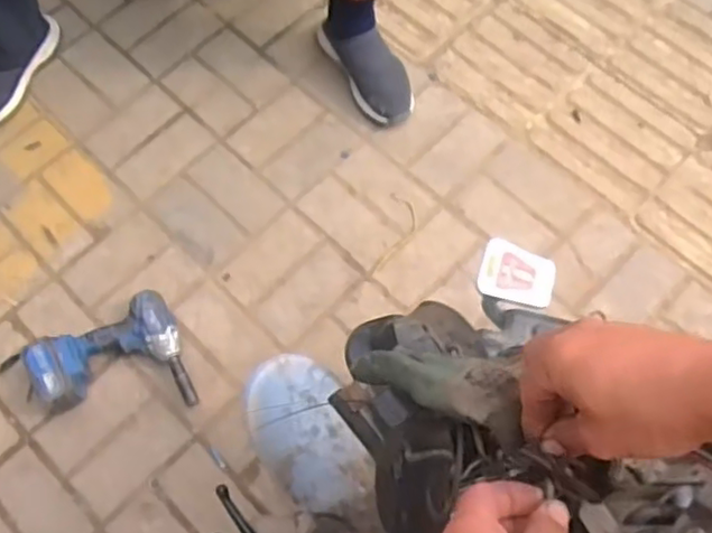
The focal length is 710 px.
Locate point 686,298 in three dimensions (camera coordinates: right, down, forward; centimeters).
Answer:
(54.9, 5.3, 122.1)

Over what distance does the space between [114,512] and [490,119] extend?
3.111ft

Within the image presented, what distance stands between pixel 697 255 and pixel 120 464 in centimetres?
102.0

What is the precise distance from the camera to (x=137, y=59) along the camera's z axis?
4.531 feet

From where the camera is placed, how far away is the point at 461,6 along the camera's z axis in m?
1.44

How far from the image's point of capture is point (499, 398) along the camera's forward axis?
0.46 metres

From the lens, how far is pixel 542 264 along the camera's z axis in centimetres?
78.8

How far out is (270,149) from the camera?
1314mm

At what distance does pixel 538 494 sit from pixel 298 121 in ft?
3.39

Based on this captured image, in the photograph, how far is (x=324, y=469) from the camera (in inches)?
27.82

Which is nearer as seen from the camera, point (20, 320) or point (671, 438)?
point (671, 438)

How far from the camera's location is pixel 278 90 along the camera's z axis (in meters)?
1.37

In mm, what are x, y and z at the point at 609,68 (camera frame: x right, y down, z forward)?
(482, -378, 1393)

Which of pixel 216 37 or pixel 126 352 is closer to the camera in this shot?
pixel 126 352

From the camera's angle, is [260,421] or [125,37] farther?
[125,37]

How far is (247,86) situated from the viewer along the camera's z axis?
4.493ft

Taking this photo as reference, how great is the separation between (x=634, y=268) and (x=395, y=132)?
483 millimetres

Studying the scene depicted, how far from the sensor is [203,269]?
1233 mm

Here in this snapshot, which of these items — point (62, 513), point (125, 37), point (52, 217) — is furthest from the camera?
point (125, 37)

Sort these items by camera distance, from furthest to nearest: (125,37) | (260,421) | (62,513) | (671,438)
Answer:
(125,37)
(62,513)
(260,421)
(671,438)

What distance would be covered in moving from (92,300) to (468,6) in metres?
0.92

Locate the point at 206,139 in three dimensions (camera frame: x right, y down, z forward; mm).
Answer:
(-279, -238, 1317)

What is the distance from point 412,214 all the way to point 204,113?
1.444 ft
